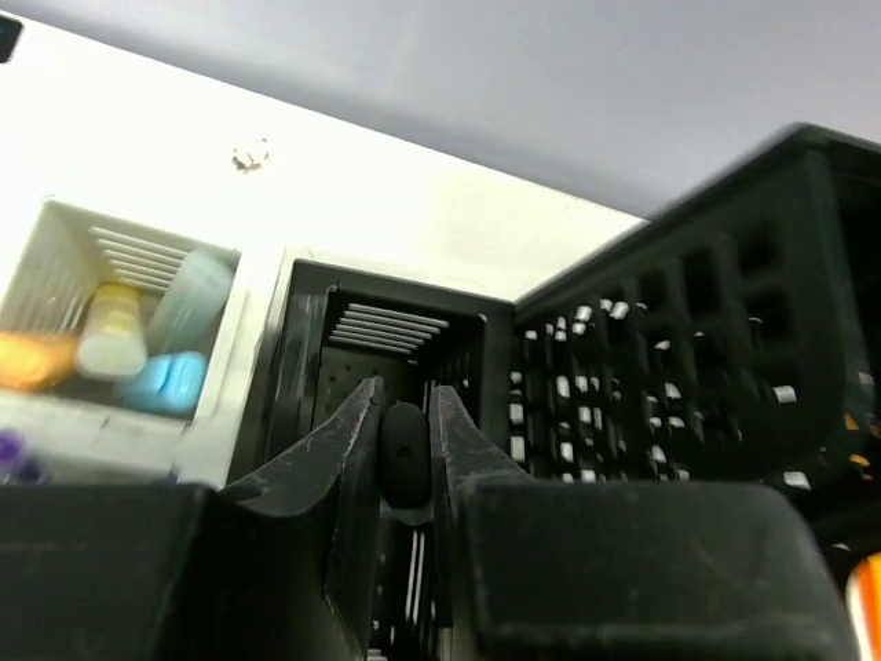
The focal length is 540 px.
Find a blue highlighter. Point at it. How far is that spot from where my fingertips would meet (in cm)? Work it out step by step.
Where the fingertips would meet: at (410, 396), depth ≈ 14.9 cm
Blue highlighter: at (167, 386), depth ≈ 20.7 cm
Ahead = object depth − fingertip depth = 20.7 − 14.9 = 5.8 cm
Right of the fingertips ≈ -9.6 cm
Down from the fingertips ≈ 0.3 cm
Total distance = √(ahead² + right² + down²) = √(5.8² + (-9.6)² + 0.3²) = 11.2 cm
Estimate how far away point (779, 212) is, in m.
0.143
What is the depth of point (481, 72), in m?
0.365
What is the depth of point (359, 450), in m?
0.096
